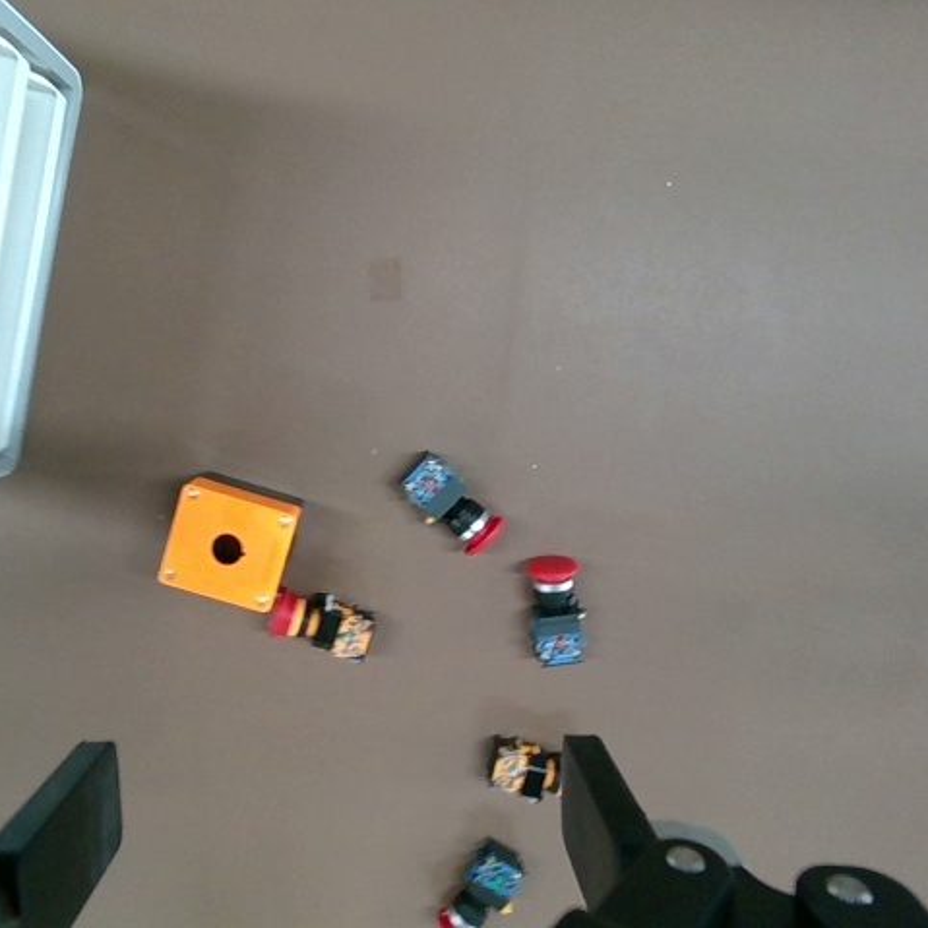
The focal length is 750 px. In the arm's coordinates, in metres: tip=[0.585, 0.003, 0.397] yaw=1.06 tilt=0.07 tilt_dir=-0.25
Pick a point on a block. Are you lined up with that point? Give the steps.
Block: pixel (233, 531)
Spot straight below the gripper: (367, 470)
Offset right in the picture: about -0.090 m
Offset up in the picture: about -0.030 m
Picture right, in the arm's axes = (cos(yaw), sin(yaw)) = (cos(1.06), sin(1.06)) = (0.489, 0.872)
Picture up, in the arm's axes = (-sin(yaw), cos(yaw)) = (-0.872, 0.489)
Move = offset right * picture right + offset up * picture up = -0.090 * (0.489, 0.872) + (-0.030) * (-0.872, 0.489) = (-0.018, -0.093) m
New position = tip + move = (0.585, 0.003) + (-0.018, -0.093) = (0.567, -0.090) m
Length of the move = sqrt((-0.018)^2 + (-0.093)^2) = 0.095 m
Lined up (within 0.02 m)? 0.095 >= 0.02, so no
